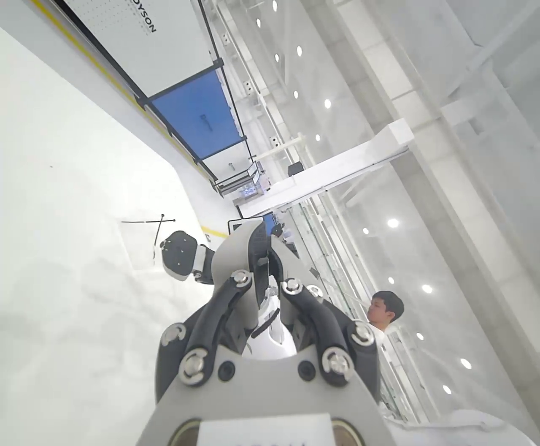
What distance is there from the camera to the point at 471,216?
2.31m

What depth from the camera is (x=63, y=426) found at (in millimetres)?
147

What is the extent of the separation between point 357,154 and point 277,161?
2.28 metres

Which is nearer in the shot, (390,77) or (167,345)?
(167,345)

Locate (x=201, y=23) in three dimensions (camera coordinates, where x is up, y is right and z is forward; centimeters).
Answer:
(179.2, -53.4, 155.2)

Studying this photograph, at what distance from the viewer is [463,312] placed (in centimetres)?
273.8

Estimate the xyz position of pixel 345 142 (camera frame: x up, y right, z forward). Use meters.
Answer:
(1.764, 1.506, 3.607)

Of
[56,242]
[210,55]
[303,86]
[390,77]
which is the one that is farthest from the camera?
[303,86]

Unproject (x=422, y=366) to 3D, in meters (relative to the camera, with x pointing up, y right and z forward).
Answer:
(-2.733, 3.307, 3.932)

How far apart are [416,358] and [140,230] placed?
18.636 feet

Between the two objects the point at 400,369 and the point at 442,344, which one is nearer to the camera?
the point at 442,344

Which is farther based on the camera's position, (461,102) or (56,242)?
(461,102)

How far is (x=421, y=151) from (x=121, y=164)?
3.14 meters

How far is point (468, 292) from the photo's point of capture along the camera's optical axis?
2640mm

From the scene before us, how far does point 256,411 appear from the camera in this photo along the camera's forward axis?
0.05 metres

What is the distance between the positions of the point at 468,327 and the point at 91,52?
5.31m

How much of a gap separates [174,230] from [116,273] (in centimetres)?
24.2

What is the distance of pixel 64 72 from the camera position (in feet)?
3.42

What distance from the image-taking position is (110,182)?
13.88 inches

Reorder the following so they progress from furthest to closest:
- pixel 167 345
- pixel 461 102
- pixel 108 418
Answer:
pixel 461 102
pixel 108 418
pixel 167 345

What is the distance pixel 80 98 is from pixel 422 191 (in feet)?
11.95

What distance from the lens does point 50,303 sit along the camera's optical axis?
18.6 cm

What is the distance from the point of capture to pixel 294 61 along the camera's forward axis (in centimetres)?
393.3
